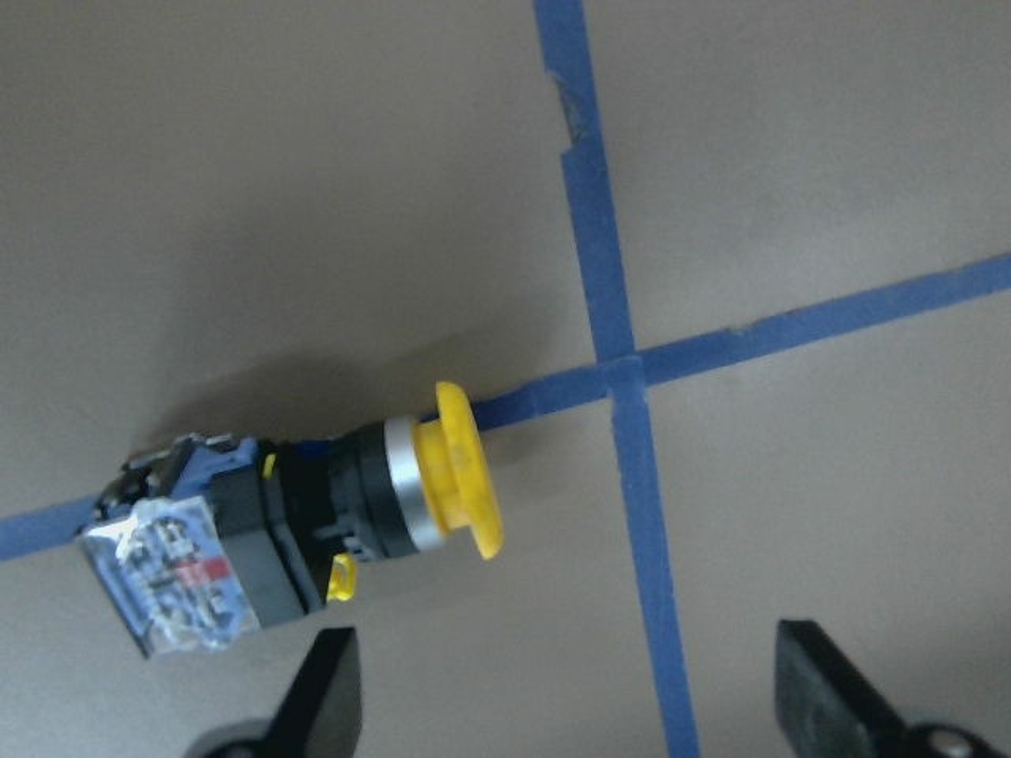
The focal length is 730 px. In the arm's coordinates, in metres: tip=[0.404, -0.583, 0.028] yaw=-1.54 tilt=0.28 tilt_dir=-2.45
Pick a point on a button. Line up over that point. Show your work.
Button: at (316, 506)
Where the gripper would land: (531, 560)
Error right in the picture ≈ -0.050 m
Error up in the picture ≈ 0.036 m
Picture right, in the arm's axes = (cos(yaw), sin(yaw)) = (cos(-1.54), sin(-1.54)) = (0.031, -1.000)
Picture up, in the arm's axes = (-sin(yaw), cos(yaw)) = (1.000, 0.031)
Move = error right × picture right + error up × picture up = -0.050 × (0.031, -1.000) + 0.036 × (1.000, 0.031) = (0.034, 0.051) m
New position = tip + move = (0.404, -0.583) + (0.034, 0.051) = (0.438, -0.532) m
Length of the move = √(0.034² + 0.051²) = 0.061 m
Lined up before the move (within 0.02 m)? 0.061 ≥ 0.02, so no
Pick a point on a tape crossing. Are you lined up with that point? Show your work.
Tape crossing: at (623, 379)
Where the gripper would land: (531, 560)
Error right in the picture ≈ 0.022 m
Error up in the picture ≈ 0.048 m
Picture right, in the arm's axes = (cos(yaw), sin(yaw)) = (cos(-1.54), sin(-1.54)) = (0.031, -1.000)
Picture up, in the arm's axes = (-sin(yaw), cos(yaw)) = (1.000, 0.031)
Move = error right × picture right + error up × picture up = 0.022 × (0.031, -1.000) + 0.048 × (1.000, 0.031) = (0.049, -0.021) m
New position = tip + move = (0.404, -0.583) + (0.049, -0.021) = (0.453, -0.604) m
Length of the move = √(0.049² + (-0.021)²) = 0.053 m
Lined up (within 0.02 m)? 0.053 ≥ 0.02, so no
